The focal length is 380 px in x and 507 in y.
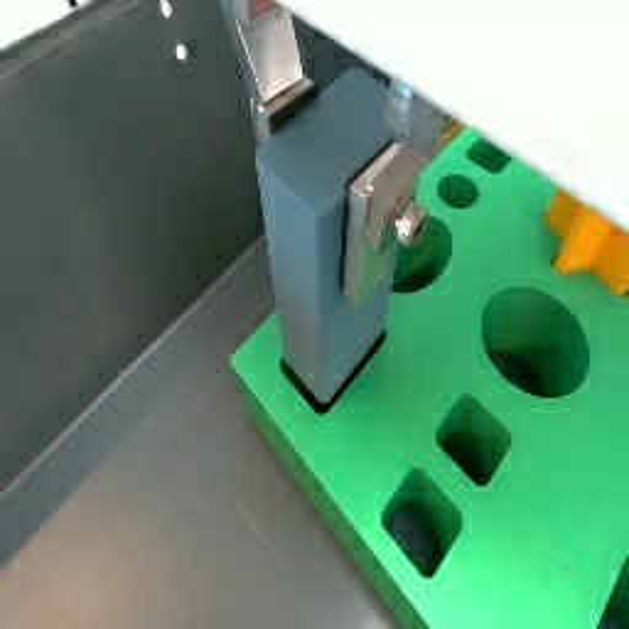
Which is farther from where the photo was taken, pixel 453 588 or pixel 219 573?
pixel 219 573

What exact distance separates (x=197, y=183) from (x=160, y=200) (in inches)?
1.09

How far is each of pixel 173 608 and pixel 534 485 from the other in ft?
0.602

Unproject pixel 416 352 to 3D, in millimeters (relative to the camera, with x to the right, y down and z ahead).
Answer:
(57, 15, 201)

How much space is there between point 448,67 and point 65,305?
0.786ft

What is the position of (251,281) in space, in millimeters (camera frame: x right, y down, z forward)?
(-43, -19, 297)

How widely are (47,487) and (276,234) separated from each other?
0.683 feet

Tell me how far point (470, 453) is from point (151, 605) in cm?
18.3

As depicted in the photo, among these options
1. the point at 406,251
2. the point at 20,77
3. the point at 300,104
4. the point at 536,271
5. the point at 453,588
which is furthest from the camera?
the point at 406,251

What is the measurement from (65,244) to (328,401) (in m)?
0.168

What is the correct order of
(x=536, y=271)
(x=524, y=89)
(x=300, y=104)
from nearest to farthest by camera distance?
(x=524, y=89) < (x=300, y=104) < (x=536, y=271)

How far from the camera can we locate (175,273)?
0.275 m

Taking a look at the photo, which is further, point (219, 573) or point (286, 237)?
point (219, 573)

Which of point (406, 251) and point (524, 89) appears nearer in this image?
point (524, 89)

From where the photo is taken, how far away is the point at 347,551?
20.5cm

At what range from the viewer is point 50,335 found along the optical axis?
0.230 m

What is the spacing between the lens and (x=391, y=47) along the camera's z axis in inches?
2.86

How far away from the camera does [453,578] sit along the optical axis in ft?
0.501

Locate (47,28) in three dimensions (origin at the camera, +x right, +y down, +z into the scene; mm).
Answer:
(-134, -111, 197)

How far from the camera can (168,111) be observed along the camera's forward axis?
0.241m

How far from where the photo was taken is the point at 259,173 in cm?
12.1

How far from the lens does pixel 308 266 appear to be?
126mm

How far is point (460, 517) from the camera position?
0.165 meters
